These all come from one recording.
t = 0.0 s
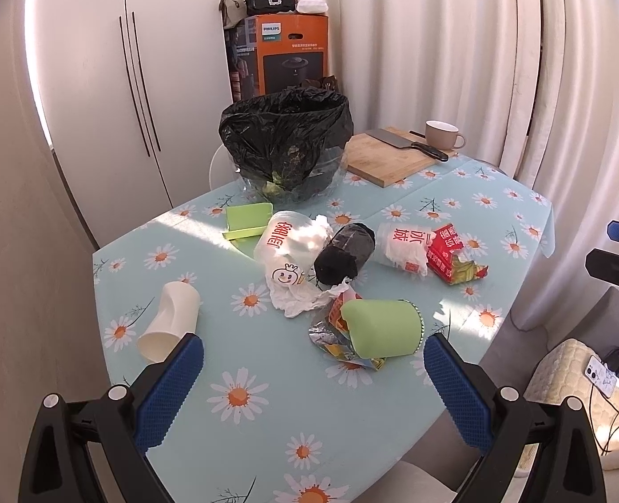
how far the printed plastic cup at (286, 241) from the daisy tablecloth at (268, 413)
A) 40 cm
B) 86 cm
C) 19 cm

C

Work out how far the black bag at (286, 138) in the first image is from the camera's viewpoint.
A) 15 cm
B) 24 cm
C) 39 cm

C

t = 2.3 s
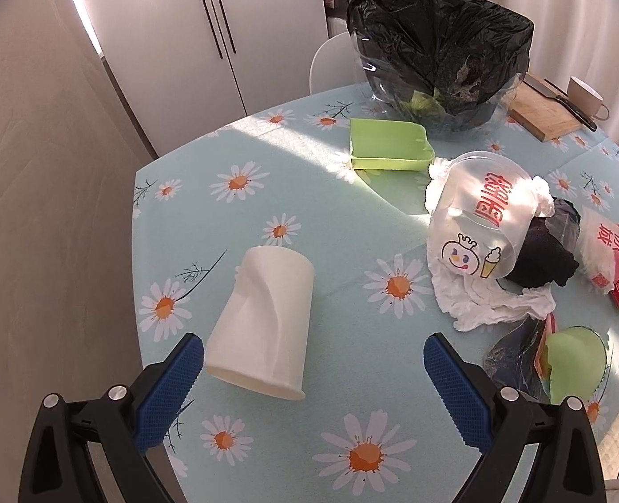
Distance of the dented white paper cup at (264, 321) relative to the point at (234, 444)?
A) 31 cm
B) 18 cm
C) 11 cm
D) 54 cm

C

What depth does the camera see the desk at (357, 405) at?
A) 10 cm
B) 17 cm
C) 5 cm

B

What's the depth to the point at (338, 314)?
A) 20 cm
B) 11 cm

A

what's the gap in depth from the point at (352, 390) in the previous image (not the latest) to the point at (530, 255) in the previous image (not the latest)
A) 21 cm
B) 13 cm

B

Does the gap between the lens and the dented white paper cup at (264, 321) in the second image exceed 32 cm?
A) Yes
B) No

B

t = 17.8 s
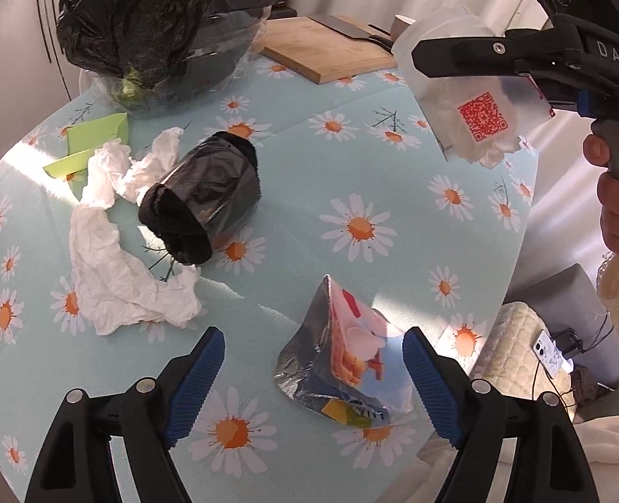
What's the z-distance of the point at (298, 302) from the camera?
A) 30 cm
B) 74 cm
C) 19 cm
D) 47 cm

C

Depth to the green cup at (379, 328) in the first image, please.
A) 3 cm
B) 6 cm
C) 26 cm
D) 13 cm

C

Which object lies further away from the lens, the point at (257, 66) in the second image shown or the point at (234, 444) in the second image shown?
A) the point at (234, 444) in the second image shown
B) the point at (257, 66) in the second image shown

B

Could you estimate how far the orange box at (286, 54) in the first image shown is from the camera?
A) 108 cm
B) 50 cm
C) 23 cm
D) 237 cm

A

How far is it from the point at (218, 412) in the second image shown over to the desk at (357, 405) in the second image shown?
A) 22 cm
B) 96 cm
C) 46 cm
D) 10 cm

D

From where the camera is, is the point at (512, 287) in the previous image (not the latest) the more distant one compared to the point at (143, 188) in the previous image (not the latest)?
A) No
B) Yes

A

